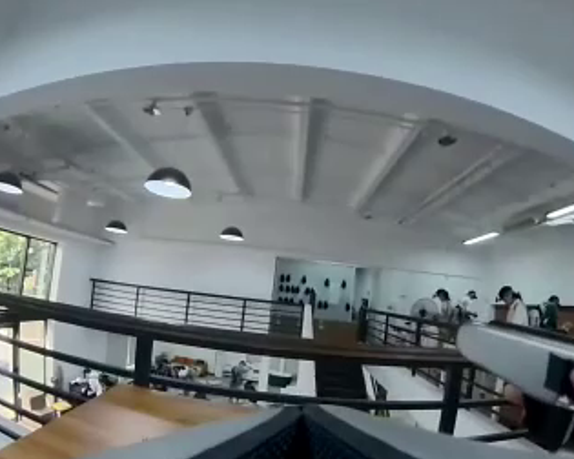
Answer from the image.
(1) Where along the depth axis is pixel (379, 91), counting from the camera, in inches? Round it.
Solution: Around 54 in.
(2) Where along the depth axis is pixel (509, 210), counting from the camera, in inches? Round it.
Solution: Around 203 in.
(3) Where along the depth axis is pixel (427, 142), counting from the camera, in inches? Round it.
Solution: Around 161 in.
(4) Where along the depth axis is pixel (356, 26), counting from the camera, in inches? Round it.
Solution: Around 53 in.
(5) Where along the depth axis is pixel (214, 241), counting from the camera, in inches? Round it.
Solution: Around 302 in.
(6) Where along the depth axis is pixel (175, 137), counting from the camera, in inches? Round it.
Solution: Around 197 in.
